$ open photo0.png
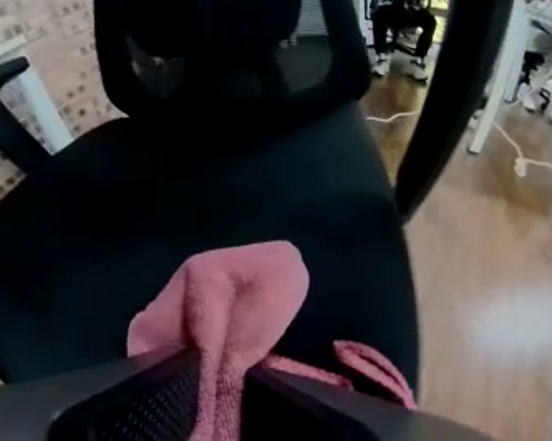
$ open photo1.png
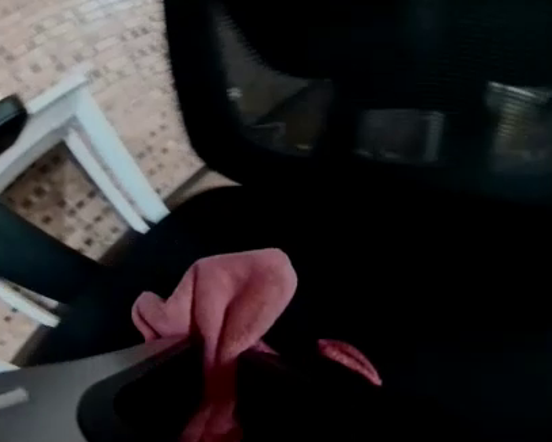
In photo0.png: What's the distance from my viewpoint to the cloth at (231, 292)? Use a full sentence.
In camera coordinates, the cloth at (231, 292) has a depth of 10.8 cm.
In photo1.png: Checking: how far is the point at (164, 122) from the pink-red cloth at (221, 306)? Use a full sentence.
Taking depth into account, the point at (164, 122) and the pink-red cloth at (221, 306) are 122.0 cm apart.
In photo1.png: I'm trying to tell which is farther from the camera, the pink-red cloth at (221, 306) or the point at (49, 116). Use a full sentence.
Between the pink-red cloth at (221, 306) and the point at (49, 116), the greater distance from the camera belongs to the point at (49, 116).
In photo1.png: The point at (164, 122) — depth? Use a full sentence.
The distance from the camera to the point at (164, 122) comes out to 98.4 cm.
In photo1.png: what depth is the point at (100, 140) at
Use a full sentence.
The z-distance from the camera to the point at (100, 140) is 36.7 cm.
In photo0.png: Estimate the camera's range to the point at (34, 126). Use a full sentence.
From where the picture was taken, the point at (34, 126) is about 81.1 cm away.
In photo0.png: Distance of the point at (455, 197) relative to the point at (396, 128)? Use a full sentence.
The point at (396, 128) and the point at (455, 197) are 56.5 cm apart.
